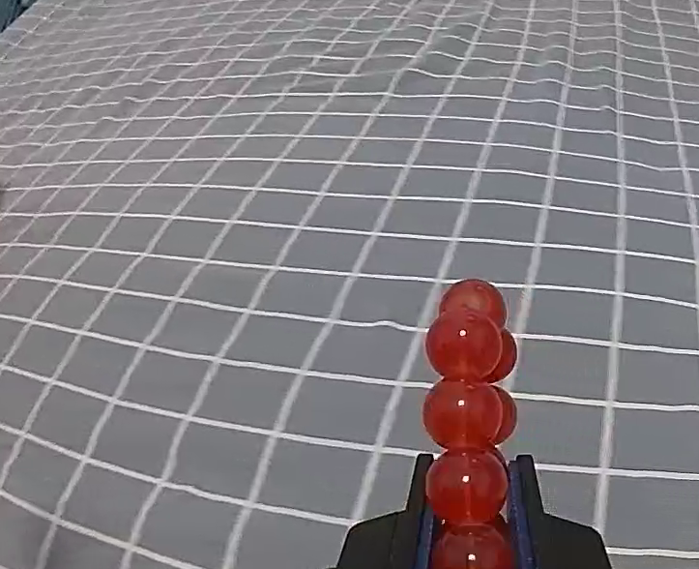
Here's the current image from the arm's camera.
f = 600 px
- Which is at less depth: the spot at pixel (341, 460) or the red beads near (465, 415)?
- The red beads near (465, 415)
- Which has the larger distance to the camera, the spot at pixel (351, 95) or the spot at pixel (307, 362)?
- The spot at pixel (351, 95)
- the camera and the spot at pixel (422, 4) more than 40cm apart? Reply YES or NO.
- YES
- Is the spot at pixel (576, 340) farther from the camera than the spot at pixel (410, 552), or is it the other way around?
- The spot at pixel (576, 340)
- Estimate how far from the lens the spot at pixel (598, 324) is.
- 29.2cm
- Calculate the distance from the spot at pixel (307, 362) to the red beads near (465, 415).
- 21.3cm
